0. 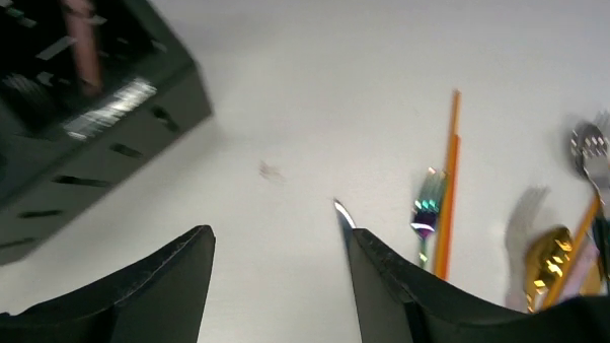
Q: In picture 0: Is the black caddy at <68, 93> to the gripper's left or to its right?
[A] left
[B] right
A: [A] left
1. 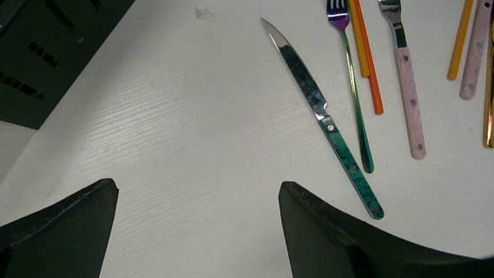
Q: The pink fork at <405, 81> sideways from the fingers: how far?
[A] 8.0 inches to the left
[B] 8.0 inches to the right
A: [B] 8.0 inches to the right
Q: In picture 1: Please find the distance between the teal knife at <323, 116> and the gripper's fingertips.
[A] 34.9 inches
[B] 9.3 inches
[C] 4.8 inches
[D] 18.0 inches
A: [B] 9.3 inches
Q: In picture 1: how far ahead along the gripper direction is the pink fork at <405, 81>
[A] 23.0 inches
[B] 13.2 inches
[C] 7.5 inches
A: [C] 7.5 inches
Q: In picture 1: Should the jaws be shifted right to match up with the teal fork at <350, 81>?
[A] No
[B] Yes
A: [B] Yes
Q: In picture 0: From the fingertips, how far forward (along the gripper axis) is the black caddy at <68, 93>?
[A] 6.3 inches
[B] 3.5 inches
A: [A] 6.3 inches
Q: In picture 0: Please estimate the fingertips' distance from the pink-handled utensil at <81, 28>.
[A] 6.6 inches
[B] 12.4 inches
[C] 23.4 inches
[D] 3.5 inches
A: [A] 6.6 inches
